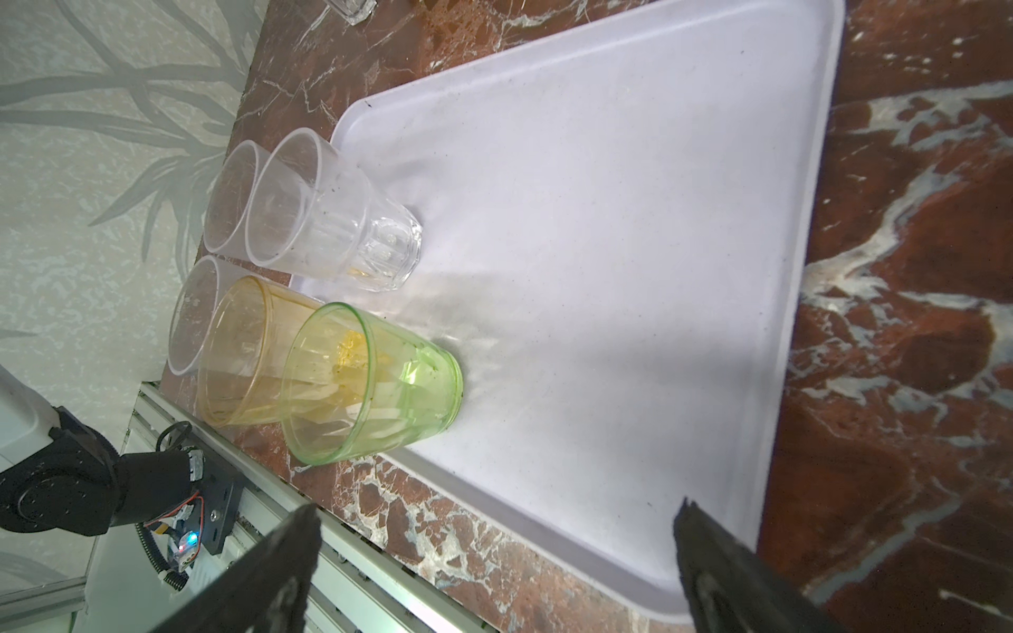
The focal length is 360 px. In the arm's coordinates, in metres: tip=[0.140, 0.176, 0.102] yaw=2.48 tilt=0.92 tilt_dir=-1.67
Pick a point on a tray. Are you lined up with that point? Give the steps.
Tray: pixel (599, 165)
Going straight down, the gripper lands at: (601, 478)
Offset right in the image ≈ 0.014 m
Offset up in the image ≈ 0.156 m
Image right, in the arm's axes = (cos(yaw), sin(yaw)) = (cos(2.48), sin(2.48)) = (-0.789, 0.614)
Image up, in the arm's axes = (-sin(yaw), cos(yaw)) = (-0.614, -0.789)
Move = offset right · image right + offset up · image up = 0.014 · (-0.789, 0.614) + 0.156 · (-0.614, -0.789) = (-0.107, -0.114) m
Target = tip + move = (0.140, 0.176) + (-0.107, -0.114) = (0.033, 0.062) m
Distance to move = √((-0.107)² + (-0.114)²) = 0.156 m
Lined up (within 0.02 m)? 0.156 ≥ 0.02, so no
